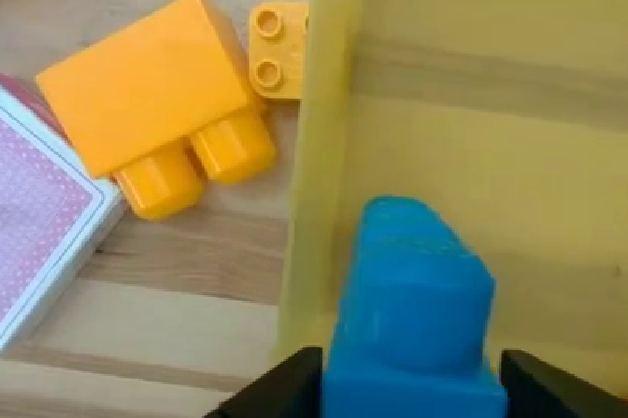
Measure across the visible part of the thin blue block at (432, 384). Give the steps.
Physical size ≈ 3.0 cm
Endpoints: (325, 374), (504, 392)
Size in pixels = √((504 − 325)² + (392 − 374)²) = 180 px
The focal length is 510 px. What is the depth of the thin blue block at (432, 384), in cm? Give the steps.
Distance from the camera = focal length × physical size / size in pixels = 510 × 3.0 / 180 = 8.5 cm
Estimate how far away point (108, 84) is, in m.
0.167
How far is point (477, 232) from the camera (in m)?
0.207
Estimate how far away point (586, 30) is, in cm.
18.7
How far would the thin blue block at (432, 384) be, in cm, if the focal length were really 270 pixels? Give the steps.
Distance from the camera = focal length × physical size / size in pixels = 270 × 3.0 / 180 = 4.5 cm
